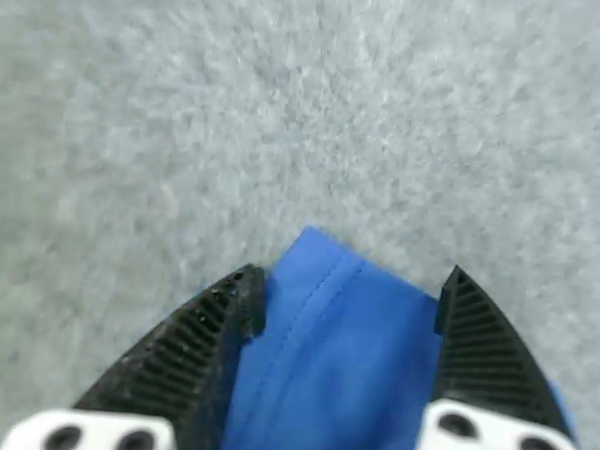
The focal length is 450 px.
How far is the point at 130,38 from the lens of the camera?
13.5 centimetres

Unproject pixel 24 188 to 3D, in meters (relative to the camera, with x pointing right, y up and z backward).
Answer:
(-0.080, 0.011, -0.129)

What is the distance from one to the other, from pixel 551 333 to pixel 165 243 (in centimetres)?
14.9

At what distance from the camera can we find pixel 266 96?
5.79 inches

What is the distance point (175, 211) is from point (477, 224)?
0.355 ft

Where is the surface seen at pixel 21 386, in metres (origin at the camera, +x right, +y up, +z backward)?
(-0.081, -0.047, -0.131)

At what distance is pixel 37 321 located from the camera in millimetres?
132

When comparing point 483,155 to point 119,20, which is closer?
point 119,20

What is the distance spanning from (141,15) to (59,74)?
0.099 ft

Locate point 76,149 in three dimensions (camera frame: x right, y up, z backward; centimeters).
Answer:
(-6.6, 2.2, -13.3)

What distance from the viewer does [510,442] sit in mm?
74

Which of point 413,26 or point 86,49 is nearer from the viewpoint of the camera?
point 86,49

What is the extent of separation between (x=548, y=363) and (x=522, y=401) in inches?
4.51

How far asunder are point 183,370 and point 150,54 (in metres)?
0.097

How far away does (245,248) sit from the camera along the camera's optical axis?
0.147 meters

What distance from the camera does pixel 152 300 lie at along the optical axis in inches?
5.51

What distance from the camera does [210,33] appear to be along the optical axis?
0.142 m

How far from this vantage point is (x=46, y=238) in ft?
0.431

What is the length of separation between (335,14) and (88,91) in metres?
0.083

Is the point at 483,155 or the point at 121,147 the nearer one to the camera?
the point at 121,147

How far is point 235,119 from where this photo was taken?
0.145m
